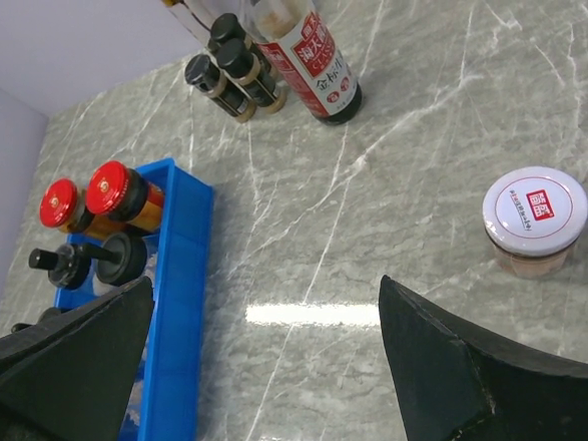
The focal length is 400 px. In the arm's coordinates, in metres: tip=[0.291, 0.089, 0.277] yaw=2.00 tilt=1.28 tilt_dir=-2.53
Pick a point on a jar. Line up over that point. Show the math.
Jar: at (535, 215)
Spot straight below the gripper: (423, 344)
Offset right in the image ≈ 0.102 m
Offset up in the image ≈ 0.071 m
Image right, in the arm's axes = (cos(yaw), sin(yaw)) = (cos(2.00), sin(2.00)) = (-0.416, 0.909)
Image up, in the arm's axes = (-sin(yaw), cos(yaw)) = (-0.909, -0.416)
Move = offset right × image right + offset up × image up = 0.102 × (-0.416, 0.909) + 0.071 × (-0.909, -0.416) = (-0.107, 0.063) m
New position = tip + move = (0.291, 0.089) + (-0.107, 0.063) = (0.184, 0.152) m
Length of the move = √((-0.107)² + 0.063²) = 0.124 m
Lined up before the move (within 0.02 m)? 0.124 ≥ 0.02, so no
